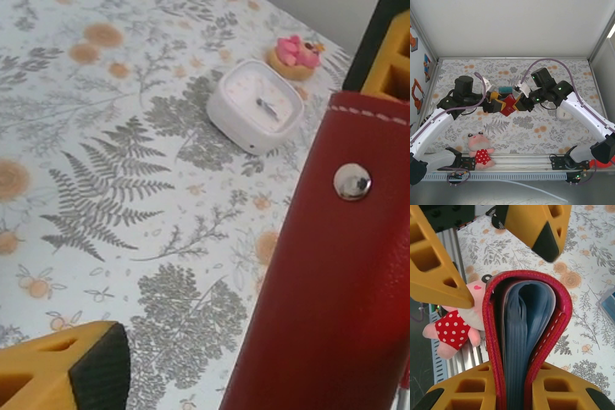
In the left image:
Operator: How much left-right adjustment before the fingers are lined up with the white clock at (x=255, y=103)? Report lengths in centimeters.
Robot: left 2.6 centimeters
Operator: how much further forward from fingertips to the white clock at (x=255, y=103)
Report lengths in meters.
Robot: 0.415 meters
